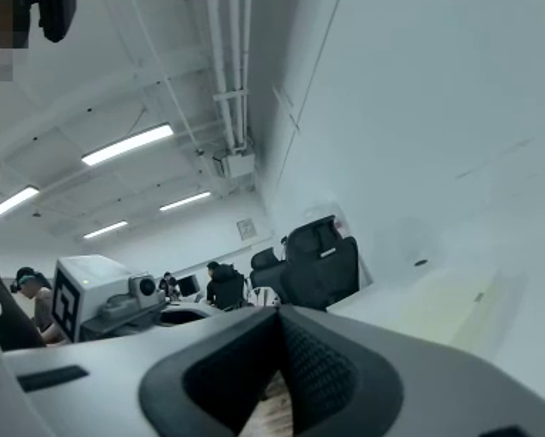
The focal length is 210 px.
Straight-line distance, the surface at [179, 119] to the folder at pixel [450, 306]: 410 cm.
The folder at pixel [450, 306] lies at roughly 42 cm from the camera.
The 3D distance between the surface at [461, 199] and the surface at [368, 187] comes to 67 cm.
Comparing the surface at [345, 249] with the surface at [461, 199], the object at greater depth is the surface at [345, 249].
